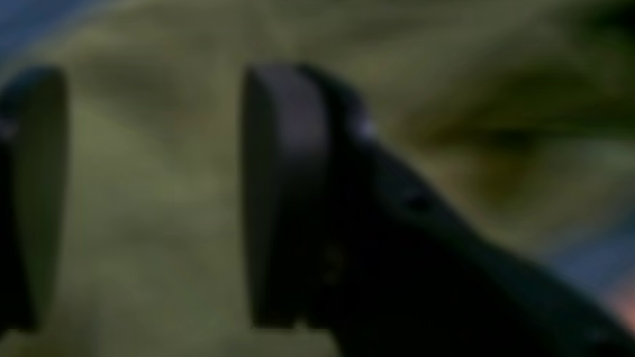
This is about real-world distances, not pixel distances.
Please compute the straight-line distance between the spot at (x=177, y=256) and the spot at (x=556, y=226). ~11.5 cm
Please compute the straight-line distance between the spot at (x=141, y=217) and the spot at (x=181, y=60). ~5.3 cm
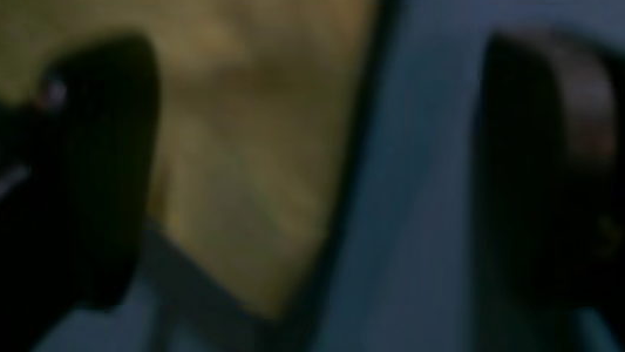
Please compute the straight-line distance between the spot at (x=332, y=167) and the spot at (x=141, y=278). ~5.2 cm
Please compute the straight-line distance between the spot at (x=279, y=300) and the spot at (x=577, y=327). ~5.1 cm
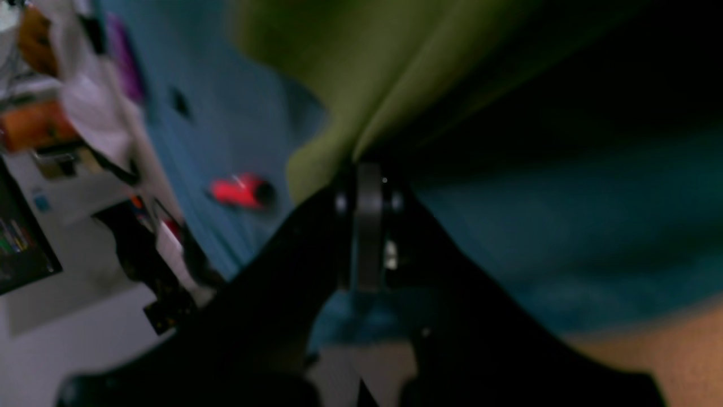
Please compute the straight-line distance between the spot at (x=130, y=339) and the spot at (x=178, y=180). ~138.6 cm
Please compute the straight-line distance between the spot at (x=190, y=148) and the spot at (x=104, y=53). ~17.3 cm
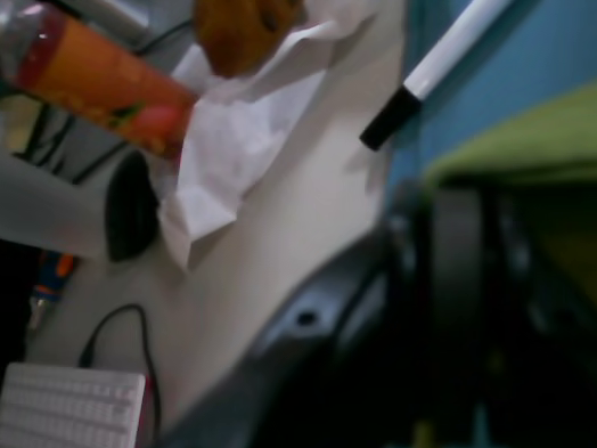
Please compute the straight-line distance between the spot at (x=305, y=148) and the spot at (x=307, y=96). ~4.4 cm
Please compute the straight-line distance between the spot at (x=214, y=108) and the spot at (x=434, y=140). ~18.0 cm
